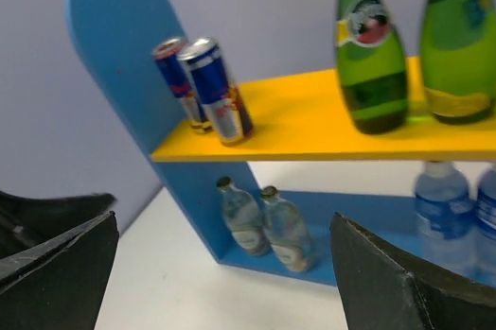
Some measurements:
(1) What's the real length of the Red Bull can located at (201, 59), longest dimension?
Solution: About 13.6 centimeters, I think.
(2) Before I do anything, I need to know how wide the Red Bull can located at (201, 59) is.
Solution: 4.5 centimeters, roughly.
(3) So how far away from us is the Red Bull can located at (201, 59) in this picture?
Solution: The Red Bull can located at (201, 59) sits about 42.5 centimeters away.
